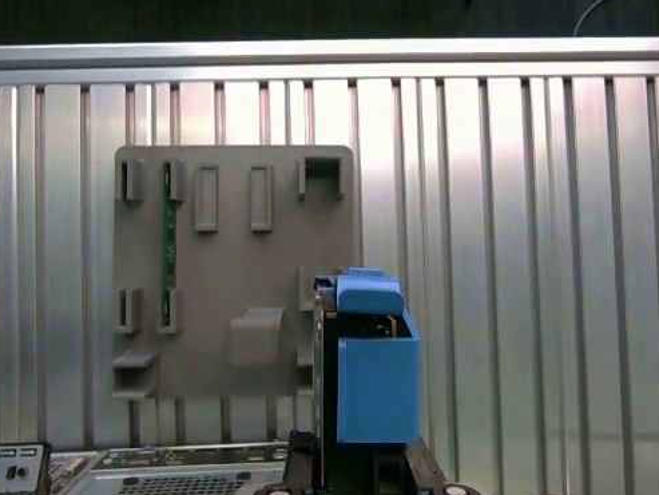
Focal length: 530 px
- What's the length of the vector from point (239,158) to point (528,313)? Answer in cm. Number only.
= 29
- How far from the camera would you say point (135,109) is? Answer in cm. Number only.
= 46
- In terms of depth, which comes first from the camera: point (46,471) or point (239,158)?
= point (46,471)
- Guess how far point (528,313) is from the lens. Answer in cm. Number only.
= 48
